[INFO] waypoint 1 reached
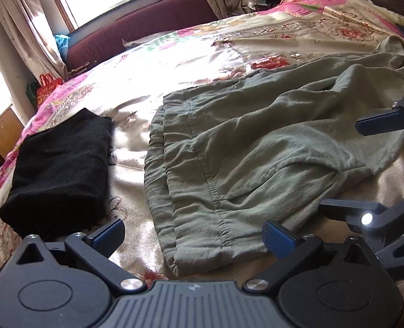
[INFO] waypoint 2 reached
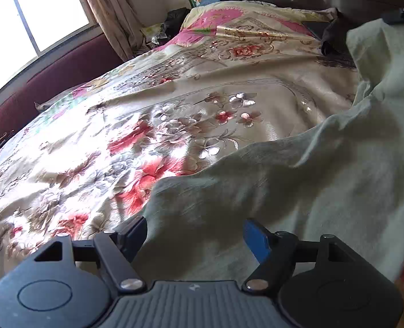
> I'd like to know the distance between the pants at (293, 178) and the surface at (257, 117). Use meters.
0.137 m
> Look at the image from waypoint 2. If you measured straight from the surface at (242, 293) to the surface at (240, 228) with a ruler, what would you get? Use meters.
0.122 m
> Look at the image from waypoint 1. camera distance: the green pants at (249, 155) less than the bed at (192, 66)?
yes
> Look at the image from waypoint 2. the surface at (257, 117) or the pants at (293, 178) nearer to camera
the pants at (293, 178)
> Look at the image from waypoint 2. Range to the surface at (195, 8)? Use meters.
1.107 m
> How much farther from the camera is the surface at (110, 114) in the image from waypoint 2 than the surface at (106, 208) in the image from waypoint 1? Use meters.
0.240 m
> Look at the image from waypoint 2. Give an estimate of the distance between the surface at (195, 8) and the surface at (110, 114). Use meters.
1.095 m
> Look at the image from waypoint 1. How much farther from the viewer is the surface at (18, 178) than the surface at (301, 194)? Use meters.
0.125 m
